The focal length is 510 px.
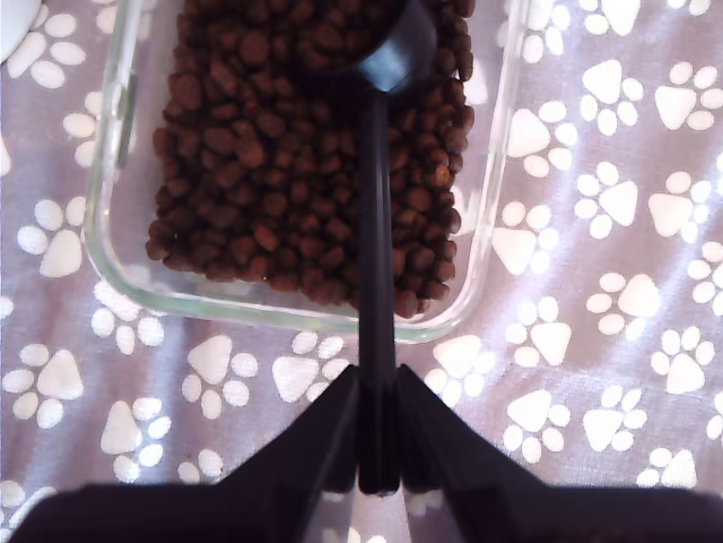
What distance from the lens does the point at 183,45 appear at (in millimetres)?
168

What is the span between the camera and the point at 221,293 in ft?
0.67

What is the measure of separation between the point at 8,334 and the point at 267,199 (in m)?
0.12

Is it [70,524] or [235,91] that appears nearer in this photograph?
[70,524]

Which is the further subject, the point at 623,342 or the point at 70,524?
the point at 623,342

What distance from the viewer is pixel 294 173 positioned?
17.3 cm

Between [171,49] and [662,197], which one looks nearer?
[171,49]

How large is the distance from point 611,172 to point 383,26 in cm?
12.7

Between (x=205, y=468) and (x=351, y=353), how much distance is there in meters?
0.07

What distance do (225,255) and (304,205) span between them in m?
0.03

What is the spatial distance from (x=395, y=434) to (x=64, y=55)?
190 mm

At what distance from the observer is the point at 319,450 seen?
0.09 metres

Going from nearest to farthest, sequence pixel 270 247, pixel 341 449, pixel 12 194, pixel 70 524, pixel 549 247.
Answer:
pixel 70 524, pixel 341 449, pixel 270 247, pixel 12 194, pixel 549 247

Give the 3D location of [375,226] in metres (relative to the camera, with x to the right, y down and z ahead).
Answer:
(0.002, -0.013, 0.138)

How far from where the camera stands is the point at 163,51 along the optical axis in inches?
7.81

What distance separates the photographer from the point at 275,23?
171 mm

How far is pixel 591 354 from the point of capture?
0.24 m

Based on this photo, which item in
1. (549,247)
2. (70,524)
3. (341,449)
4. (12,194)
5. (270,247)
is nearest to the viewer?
(70,524)

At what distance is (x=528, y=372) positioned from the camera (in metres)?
0.23

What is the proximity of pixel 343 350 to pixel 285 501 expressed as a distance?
0.15 m

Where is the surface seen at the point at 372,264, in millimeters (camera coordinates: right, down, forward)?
(1, -3, 132)

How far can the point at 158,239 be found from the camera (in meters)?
0.17

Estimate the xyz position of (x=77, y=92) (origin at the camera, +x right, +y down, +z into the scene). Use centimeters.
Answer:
(-11.2, -7.0, 19.7)
